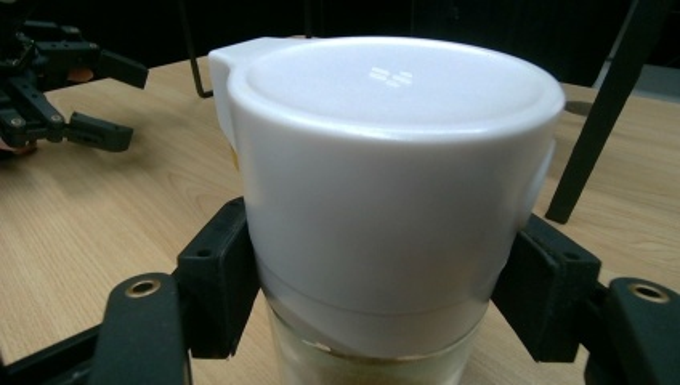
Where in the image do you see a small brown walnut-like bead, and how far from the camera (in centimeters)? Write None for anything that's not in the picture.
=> None
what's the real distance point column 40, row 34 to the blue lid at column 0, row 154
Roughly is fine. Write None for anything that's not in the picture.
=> None
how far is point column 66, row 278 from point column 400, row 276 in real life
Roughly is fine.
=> 19 cm
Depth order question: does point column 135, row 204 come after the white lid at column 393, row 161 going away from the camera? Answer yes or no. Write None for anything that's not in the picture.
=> Yes
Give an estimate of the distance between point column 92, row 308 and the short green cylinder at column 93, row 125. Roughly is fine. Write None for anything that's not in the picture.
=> None
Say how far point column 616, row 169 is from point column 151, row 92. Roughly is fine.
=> 46 cm
